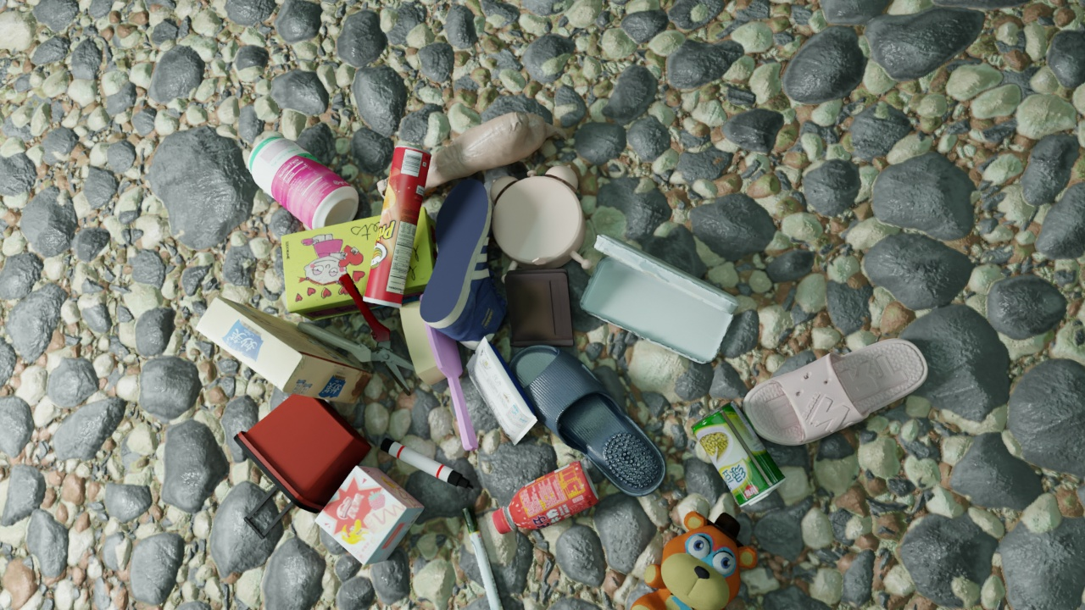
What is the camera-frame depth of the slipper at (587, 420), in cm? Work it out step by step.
Edges: (521, 348), (650, 493)
Real size across the view ≈ 25.7 cm
Apparent size = √((650 − 521)² + (493 − 348)²) = 194 px
Focal length ≈ 780 px
Distance = focal length × real size / apparent size = 780 × 25.7 / 194 = 103.3 cm
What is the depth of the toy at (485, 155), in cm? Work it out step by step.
Edges: (426, 180), (565, 133)
Real size across the view ≈ 21.6 cm
Apparent size = √((565 − 426)² + (180 − 133)²) = 147 px
Distance = focal length × real size / apparent size = 780 × 21.6 / 147 = 114.6 cm
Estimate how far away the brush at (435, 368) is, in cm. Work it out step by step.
Edges: (419, 302), (463, 448)
Real size across the view ≈ 21.0 cm
Apparent size = √((463 − 419)² + (448 − 302)²) = 152 px
Distance = focal length × real size / apparent size = 780 × 21.0 / 152 = 107.8 cm
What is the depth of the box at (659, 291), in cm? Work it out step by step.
Edges: (592, 273), (726, 333)
Real size across the view ≈ 19.6 cm
Apparent size = √((726 − 592)² + (333 − 273)²) = 147 px
Distance = focal length × real size / apparent size = 780 × 19.6 / 147 = 104.0 cm
